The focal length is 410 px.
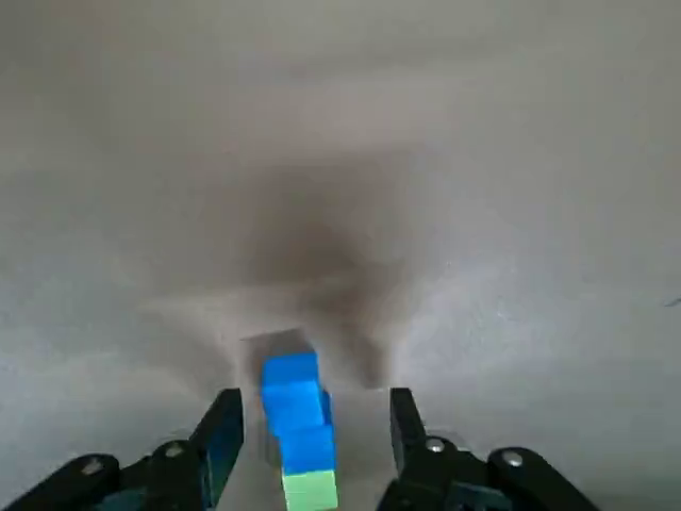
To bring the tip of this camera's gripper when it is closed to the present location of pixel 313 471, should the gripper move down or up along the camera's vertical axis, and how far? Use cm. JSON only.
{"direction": "down", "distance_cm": 1.8}

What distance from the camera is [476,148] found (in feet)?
0.46

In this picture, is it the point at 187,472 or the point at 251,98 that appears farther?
the point at 251,98

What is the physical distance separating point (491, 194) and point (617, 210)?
50 mm

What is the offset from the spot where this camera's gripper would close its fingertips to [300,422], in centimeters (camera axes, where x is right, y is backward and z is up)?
(-0.5, 2.0, 0.0)

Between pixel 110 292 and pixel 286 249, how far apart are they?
6.3cm

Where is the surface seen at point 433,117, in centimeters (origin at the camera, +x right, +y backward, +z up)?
(3.0, -13.6, 4.6)

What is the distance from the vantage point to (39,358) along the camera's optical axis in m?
0.15

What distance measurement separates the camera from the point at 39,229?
13.5cm

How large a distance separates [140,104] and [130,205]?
3.2 cm

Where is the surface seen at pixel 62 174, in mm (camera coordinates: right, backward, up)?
(-89, -131, 27)

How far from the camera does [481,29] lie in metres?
0.13

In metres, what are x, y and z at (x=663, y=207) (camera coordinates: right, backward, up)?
(0.119, -0.152, 0.019)

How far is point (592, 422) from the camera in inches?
6.96

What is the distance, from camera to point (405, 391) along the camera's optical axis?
5.46 inches

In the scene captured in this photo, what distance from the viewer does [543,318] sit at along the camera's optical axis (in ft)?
0.53

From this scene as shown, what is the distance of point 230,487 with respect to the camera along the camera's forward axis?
0.559 ft

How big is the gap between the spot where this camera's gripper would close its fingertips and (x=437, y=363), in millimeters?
49

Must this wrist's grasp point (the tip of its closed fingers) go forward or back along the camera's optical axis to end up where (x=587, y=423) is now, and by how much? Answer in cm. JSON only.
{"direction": "forward", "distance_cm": 2.1}

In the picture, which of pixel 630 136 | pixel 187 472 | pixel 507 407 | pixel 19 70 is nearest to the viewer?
pixel 187 472

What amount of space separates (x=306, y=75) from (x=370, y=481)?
163 mm

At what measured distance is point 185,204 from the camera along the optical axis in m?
0.14

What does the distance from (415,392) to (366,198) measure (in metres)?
0.08

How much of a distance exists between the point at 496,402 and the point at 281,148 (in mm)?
132

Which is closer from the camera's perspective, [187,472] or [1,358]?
[187,472]

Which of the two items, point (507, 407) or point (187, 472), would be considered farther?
point (507, 407)

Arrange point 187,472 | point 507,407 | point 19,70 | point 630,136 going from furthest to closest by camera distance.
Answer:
point 507,407 → point 630,136 → point 19,70 → point 187,472
